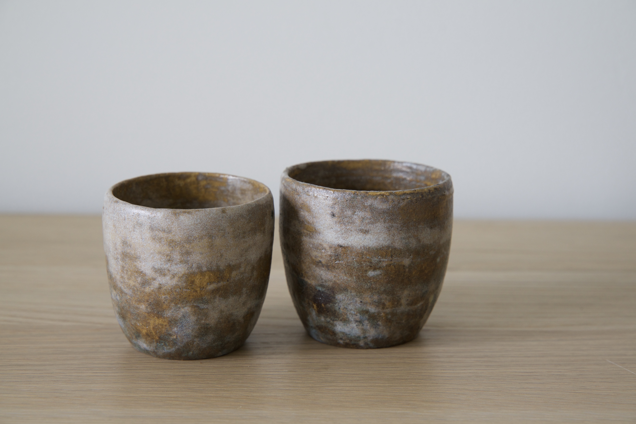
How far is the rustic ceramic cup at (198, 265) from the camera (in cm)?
65.4
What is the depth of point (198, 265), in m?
0.62
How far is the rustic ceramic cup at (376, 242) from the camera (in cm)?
67.5
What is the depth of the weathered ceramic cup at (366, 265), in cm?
67.5
